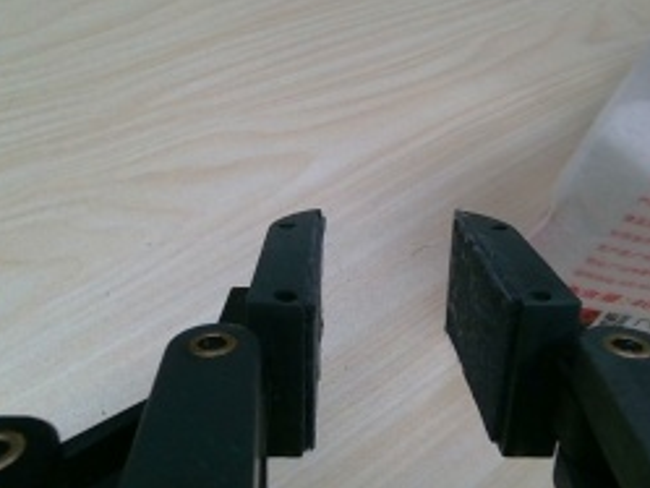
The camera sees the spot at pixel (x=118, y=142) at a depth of 21.9 centimetres.
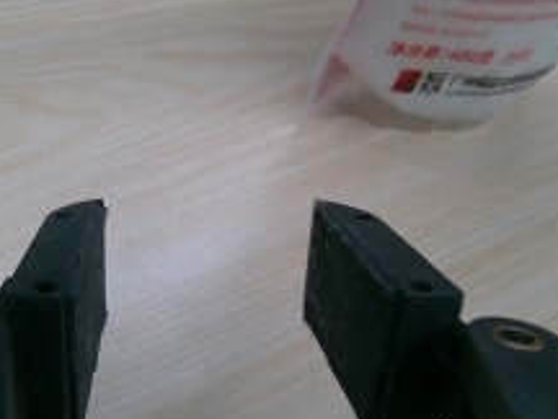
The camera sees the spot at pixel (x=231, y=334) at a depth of 15.4 centimetres.
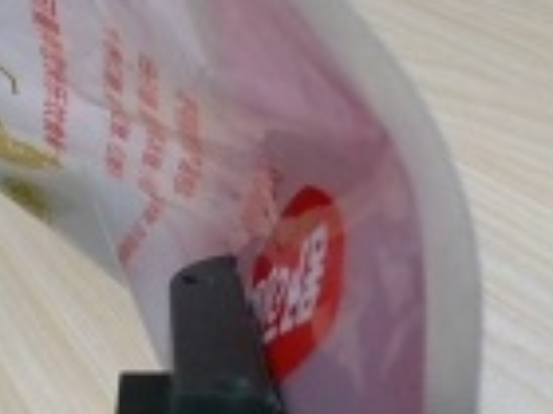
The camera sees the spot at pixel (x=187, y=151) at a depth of 13.4 centimetres.
